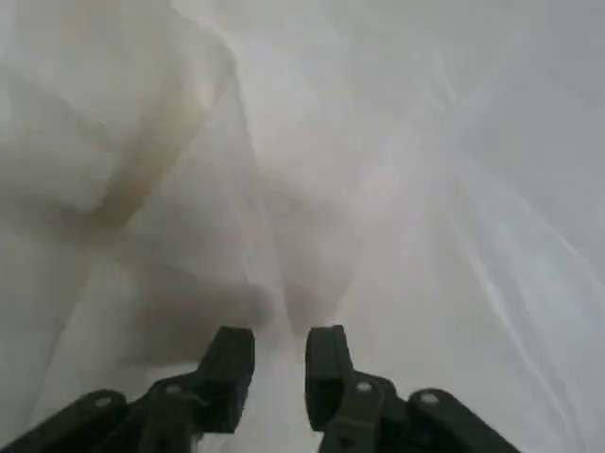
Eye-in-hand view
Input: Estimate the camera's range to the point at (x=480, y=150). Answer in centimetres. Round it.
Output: 24 cm.
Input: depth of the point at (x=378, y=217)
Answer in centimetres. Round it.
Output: 23 cm.
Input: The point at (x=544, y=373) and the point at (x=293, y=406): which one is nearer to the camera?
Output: The point at (x=293, y=406).
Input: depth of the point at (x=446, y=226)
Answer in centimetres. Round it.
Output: 25 cm.
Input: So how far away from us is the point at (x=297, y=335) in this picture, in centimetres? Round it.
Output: 24 cm.
